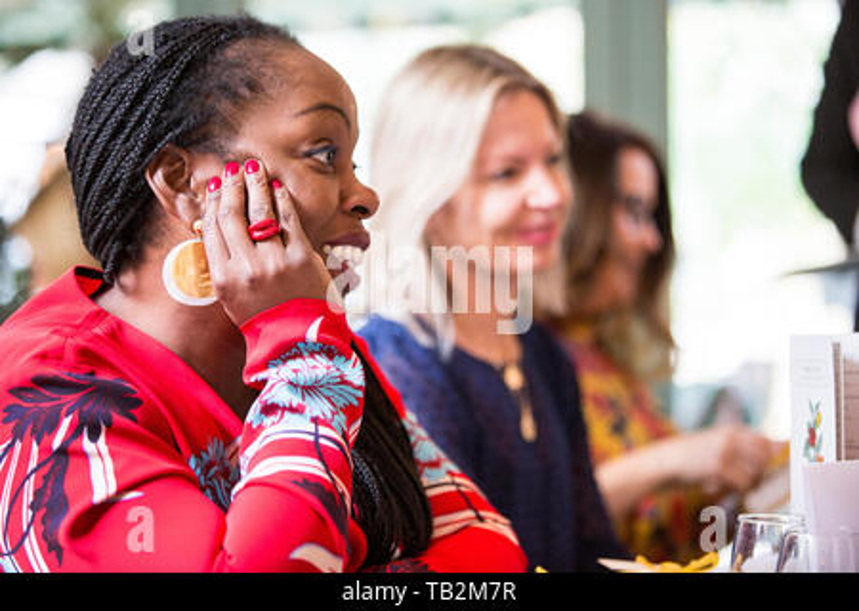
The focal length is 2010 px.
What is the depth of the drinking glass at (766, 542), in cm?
137.8
